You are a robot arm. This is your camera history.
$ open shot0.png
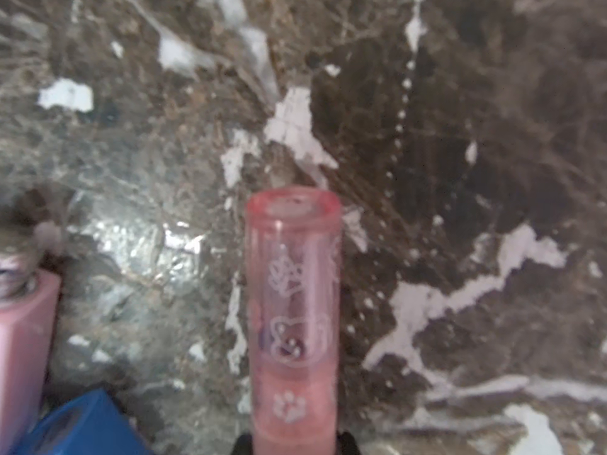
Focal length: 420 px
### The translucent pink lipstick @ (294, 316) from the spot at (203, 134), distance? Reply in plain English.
The segment joining the translucent pink lipstick @ (294, 316) and the spot at (203, 134) has a length of 1.6 inches.

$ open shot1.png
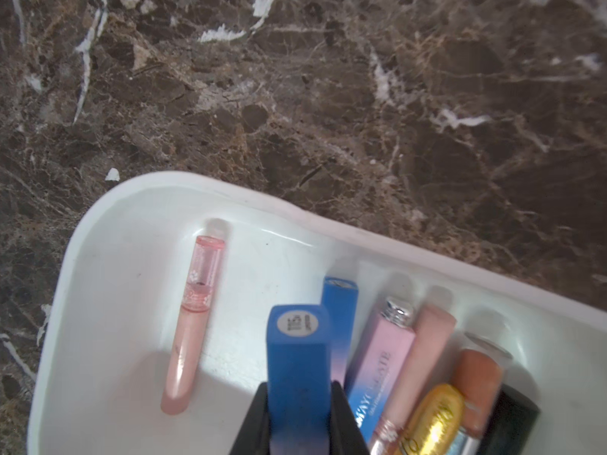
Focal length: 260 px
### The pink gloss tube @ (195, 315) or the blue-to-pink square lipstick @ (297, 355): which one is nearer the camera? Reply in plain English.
Comparing the pink gloss tube @ (195, 315) with the blue-to-pink square lipstick @ (297, 355), the nearer to the camera is the blue-to-pink square lipstick.

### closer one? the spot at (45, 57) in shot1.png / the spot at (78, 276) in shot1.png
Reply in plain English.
Comparing the spot at (45, 57) in shot1.png and the spot at (78, 276) in shot1.png, the smaller distance from the camera belongs to the spot at (78, 276) in shot1.png.

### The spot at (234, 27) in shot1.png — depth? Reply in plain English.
From the lens, the spot at (234, 27) in shot1.png is about 6.2 inches away.

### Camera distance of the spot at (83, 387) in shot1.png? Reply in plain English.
The distance between the lens and the spot at (83, 387) in shot1.png is 4.8 inches.

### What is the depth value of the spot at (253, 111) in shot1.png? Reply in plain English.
The z-distance from the camera to the spot at (253, 111) in shot1.png is 6.2 inches.

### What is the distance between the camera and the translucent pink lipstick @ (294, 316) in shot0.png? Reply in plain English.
By my estimate, the translucent pink lipstick @ (294, 316) in shot0.png is 2.9 inches from the camera.

